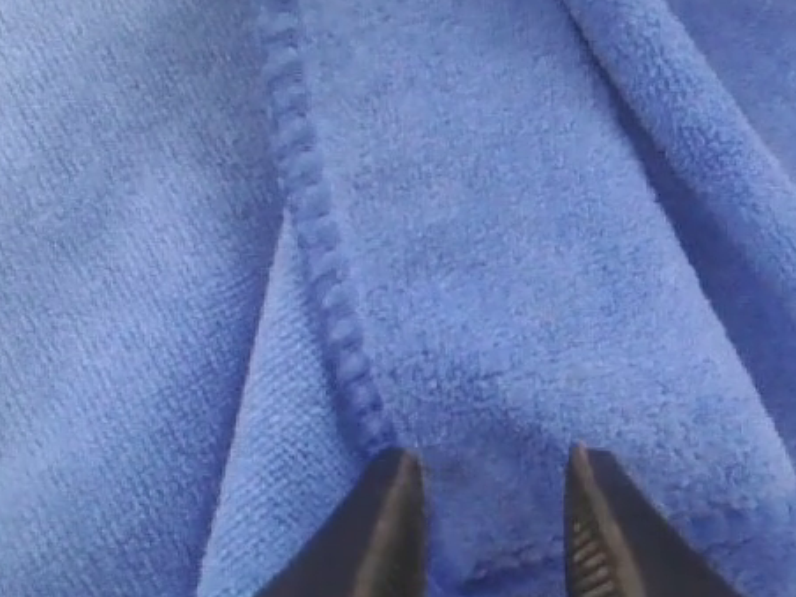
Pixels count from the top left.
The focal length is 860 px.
### Hey, can you tell whether the gripper is left or right of the stitched hem located at <305, 189> in this picture?
[1] right
[2] left
[1] right

### Judging by the photo, is the stitched hem located at <305, 189> more to the left or more to the right than the towel located at <486, 184>?
[1] left
[2] right
[1] left

### Is a 3.8 cm forward movement of the gripper going to overshoot the stitched hem located at <305, 189> with the fingertips?
[1] Yes
[2] No
[1] Yes

